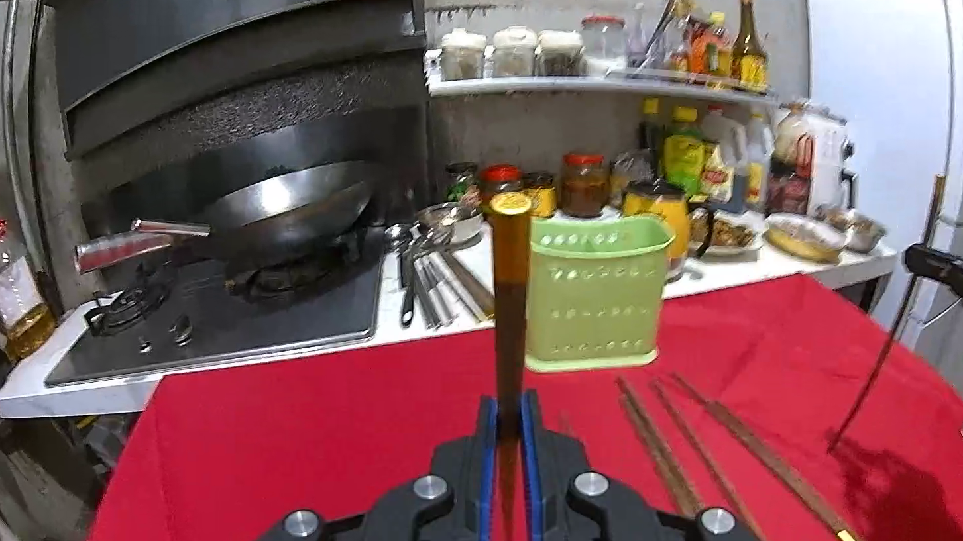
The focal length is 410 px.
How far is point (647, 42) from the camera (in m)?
0.65
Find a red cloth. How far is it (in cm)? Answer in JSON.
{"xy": [226, 450], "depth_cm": 30.7}
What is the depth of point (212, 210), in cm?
57.7
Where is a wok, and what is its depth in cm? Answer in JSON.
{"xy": [271, 220], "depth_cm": 43.4}
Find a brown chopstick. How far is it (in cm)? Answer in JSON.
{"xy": [808, 495], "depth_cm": 23.3}
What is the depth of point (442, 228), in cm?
69.3
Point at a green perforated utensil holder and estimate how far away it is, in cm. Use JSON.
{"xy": [595, 286], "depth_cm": 35.7}
